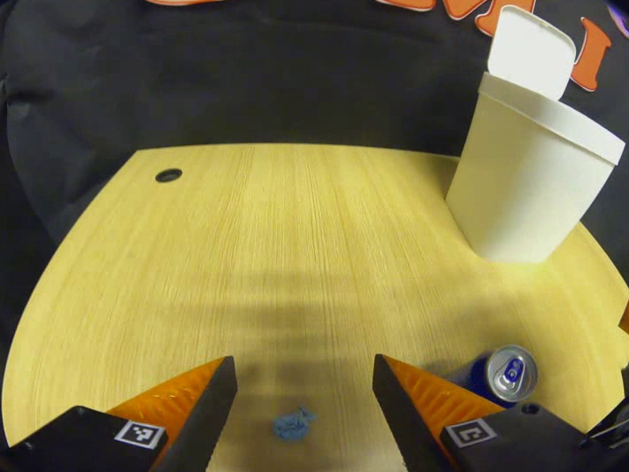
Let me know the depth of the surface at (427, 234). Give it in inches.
Approximately 13.8 inches.
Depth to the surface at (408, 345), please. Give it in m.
0.236 metres, roughly.
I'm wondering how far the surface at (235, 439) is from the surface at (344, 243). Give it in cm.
They're about 25.1 centimetres apart.
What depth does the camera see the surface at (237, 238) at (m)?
0.315 metres from the camera.
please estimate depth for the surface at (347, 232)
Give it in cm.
33.5 centimetres from the camera.
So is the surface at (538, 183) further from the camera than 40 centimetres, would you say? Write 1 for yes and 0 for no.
0
